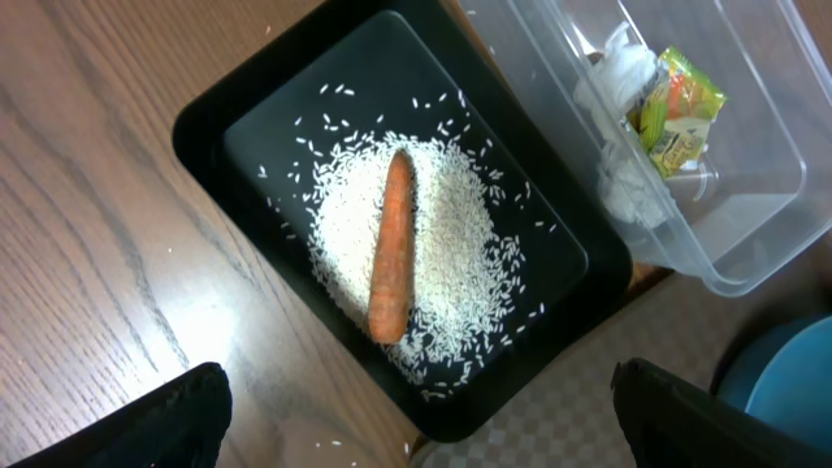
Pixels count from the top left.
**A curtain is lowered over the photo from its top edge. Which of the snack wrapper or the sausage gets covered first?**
the snack wrapper

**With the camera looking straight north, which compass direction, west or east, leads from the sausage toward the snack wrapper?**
east

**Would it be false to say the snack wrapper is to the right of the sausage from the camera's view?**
no

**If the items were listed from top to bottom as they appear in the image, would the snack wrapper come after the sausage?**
no

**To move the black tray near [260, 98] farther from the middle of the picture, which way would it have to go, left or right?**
left

